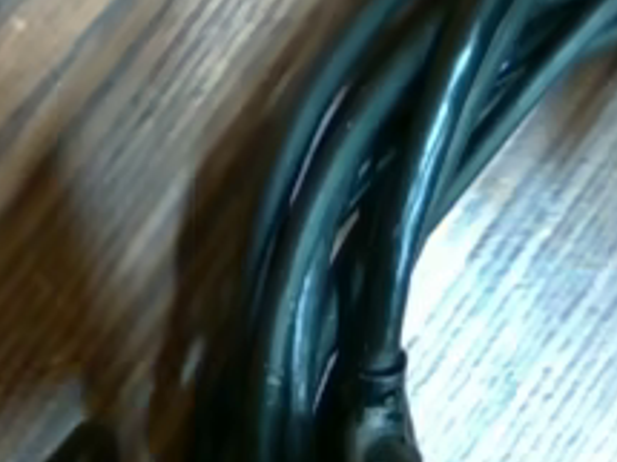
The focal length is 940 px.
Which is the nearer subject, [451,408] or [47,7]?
[47,7]

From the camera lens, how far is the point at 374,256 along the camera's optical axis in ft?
0.366

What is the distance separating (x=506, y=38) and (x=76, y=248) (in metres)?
0.056

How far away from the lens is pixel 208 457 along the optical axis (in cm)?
11.7

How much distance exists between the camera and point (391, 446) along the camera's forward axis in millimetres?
89

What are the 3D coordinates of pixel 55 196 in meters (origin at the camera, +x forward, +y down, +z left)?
(0.105, -0.004, 0.029)

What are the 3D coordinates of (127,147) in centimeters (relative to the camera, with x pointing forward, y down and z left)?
(10.7, -1.0, 2.1)

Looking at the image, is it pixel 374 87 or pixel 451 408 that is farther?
pixel 451 408

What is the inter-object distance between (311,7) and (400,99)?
0.016m

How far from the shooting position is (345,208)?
0.364 feet

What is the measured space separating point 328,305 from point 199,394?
2.0cm

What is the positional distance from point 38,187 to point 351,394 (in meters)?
0.044

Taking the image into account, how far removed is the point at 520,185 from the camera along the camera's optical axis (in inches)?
5.10

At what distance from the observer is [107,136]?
10.6 centimetres

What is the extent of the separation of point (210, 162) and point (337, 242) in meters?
0.018

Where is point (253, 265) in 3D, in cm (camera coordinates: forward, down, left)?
(11.2, 0.4, 0.7)

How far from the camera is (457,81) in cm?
10.9

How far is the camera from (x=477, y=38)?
109 millimetres

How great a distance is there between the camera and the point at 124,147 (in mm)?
107

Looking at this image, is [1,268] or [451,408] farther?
[451,408]

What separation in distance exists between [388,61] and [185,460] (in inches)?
2.18
